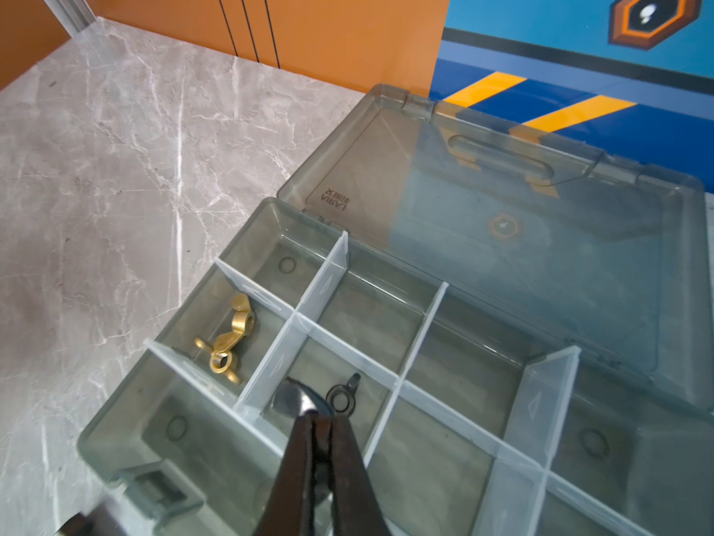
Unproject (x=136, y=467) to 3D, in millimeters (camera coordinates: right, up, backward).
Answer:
(-134, -114, -171)

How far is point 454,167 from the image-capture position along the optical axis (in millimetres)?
308

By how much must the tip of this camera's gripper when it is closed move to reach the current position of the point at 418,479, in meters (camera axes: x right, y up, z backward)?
(0.050, -0.078, -0.105)

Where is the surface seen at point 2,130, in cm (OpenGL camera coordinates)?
(-47.6, 17.3, -34.4)

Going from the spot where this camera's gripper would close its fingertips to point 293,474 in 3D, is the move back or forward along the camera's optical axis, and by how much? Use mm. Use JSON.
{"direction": "back", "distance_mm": 26}

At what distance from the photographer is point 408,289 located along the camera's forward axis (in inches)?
9.17

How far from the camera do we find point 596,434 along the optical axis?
213mm

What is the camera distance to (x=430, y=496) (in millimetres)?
197

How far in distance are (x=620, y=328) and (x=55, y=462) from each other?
1.382 feet

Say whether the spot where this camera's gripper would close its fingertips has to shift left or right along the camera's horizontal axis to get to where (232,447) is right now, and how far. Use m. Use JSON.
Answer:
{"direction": "left", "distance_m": 0.075}

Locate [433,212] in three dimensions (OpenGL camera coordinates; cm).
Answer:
(6.9, 4.8, -28.6)

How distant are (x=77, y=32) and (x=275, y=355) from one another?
2.255ft

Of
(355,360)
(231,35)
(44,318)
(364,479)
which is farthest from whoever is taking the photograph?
(231,35)

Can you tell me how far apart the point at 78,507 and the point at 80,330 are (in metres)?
0.12

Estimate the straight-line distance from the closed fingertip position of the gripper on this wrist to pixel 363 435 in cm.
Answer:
12.9

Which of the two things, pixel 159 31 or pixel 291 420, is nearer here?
pixel 291 420

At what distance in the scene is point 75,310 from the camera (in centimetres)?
24.4

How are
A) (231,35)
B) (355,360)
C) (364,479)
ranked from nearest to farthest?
(364,479)
(355,360)
(231,35)

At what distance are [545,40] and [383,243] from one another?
199mm

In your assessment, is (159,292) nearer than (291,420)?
No

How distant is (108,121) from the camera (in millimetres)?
346

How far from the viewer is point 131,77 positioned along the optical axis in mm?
384

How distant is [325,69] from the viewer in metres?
0.36

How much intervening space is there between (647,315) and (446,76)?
25.3 cm

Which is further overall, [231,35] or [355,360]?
[231,35]

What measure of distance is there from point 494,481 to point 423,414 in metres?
0.05

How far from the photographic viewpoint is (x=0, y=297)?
248 millimetres
